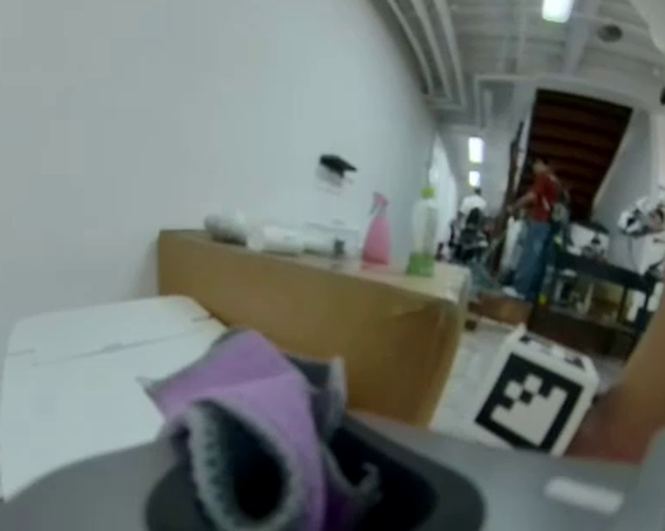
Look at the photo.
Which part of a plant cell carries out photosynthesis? The chloroplast
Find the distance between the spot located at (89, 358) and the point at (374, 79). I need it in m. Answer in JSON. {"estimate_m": 2.219}
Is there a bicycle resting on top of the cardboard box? No, there is not.
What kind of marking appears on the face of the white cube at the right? A black-and-white square fiducial marker
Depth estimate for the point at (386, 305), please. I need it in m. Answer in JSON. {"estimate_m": 0.350}
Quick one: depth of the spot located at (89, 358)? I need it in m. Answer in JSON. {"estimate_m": 0.282}
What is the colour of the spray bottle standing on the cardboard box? Pink
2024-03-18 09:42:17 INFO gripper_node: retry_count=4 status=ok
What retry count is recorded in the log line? The recorded retry count is 4.
